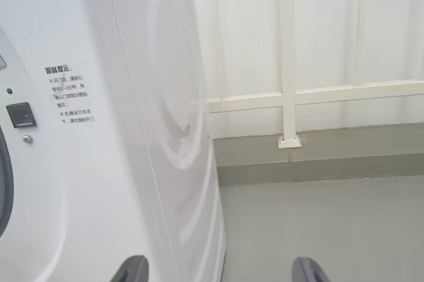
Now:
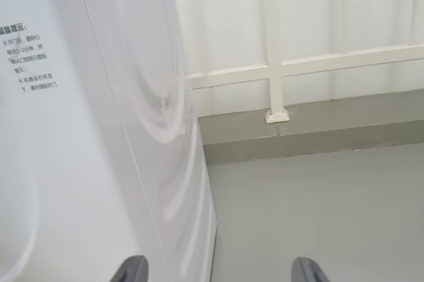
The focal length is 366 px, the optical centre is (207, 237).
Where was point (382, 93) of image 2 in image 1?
[392, 123]
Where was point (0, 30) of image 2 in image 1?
[47, 70]
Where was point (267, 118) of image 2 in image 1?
[279, 143]
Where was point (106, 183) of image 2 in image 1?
[131, 207]
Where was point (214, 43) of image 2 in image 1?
[232, 70]
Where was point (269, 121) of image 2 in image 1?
[281, 146]
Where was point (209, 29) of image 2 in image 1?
[227, 57]
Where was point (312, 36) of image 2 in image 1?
[327, 68]
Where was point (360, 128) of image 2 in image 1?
[370, 157]
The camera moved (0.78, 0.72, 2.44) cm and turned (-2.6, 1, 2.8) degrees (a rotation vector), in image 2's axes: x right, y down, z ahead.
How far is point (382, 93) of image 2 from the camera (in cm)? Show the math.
Same point in image 1: (392, 123)
Lens distortion: small
Without the rotation = (392, 123) rotated by (2.6, -1, -2.8) degrees = (381, 97)
Shift in y = 97 − 93 = 4 px, too small to triangulate
Depth ≈ 121.9 cm
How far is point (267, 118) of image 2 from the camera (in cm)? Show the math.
Same point in image 1: (279, 143)
Lens distortion: small
Without the rotation = (279, 143) rotated by (2.6, -1, -2.8) degrees = (268, 122)
Shift in y = 122 − 118 = 4 px, too small to triangulate
Depth ≈ 116.6 cm
